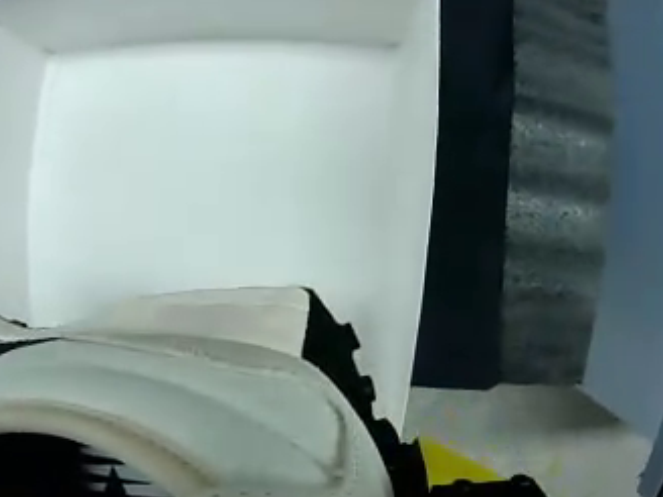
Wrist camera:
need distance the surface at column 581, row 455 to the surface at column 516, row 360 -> 131.5 cm
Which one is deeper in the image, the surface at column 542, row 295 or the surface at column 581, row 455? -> The surface at column 581, row 455
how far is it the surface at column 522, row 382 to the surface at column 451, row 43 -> 35.2 cm
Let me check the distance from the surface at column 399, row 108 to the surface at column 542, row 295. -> 23.2 cm
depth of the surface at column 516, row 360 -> 39.5 cm
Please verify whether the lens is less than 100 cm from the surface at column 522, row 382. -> Yes
